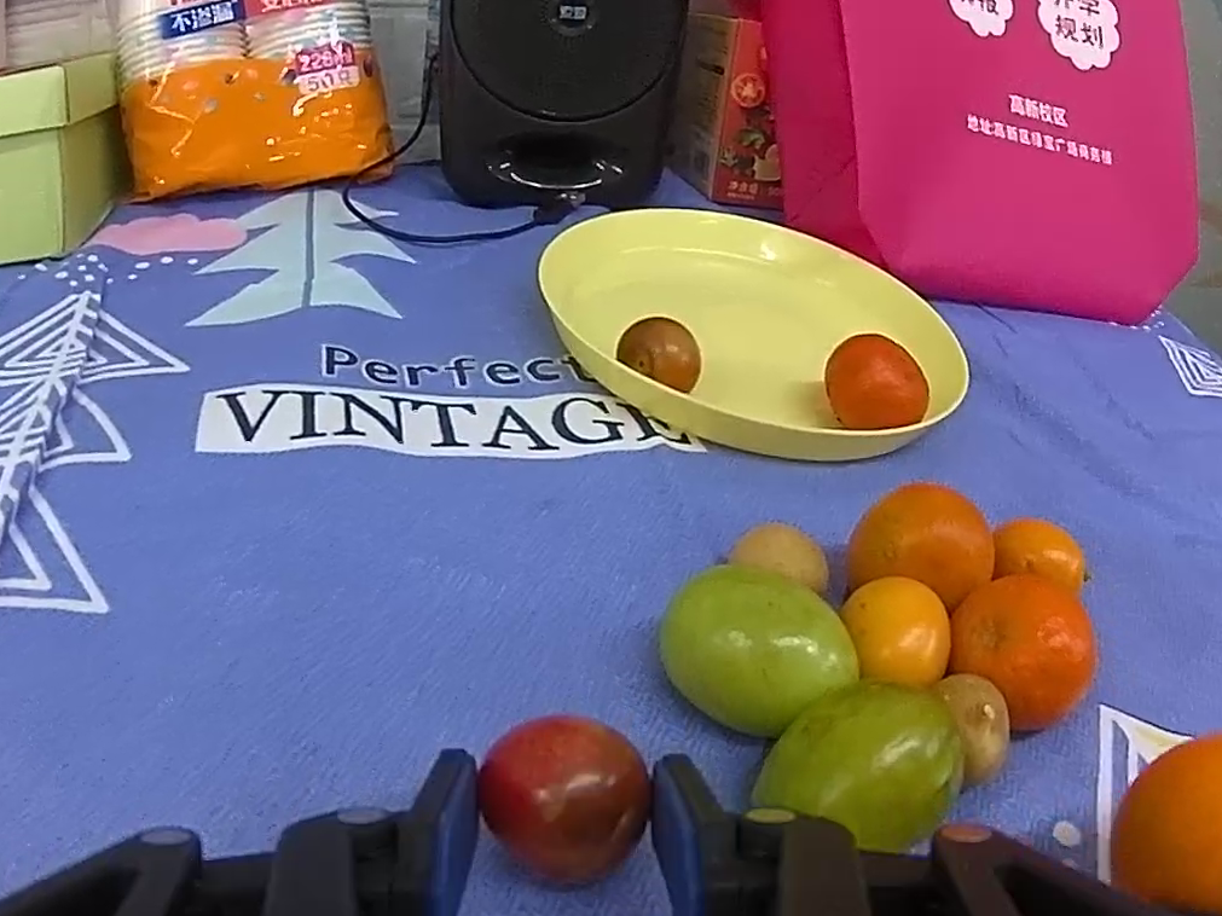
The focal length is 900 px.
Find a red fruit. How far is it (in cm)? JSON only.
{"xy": [561, 812], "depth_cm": 14.4}
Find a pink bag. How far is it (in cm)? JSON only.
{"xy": [978, 24], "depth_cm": 40.0}
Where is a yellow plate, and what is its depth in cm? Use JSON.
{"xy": [725, 267], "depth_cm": 42.6}
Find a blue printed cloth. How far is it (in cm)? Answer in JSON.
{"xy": [239, 606], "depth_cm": 22.5}
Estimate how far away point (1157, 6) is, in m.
0.416
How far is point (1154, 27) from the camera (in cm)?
42.0
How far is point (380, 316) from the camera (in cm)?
35.5
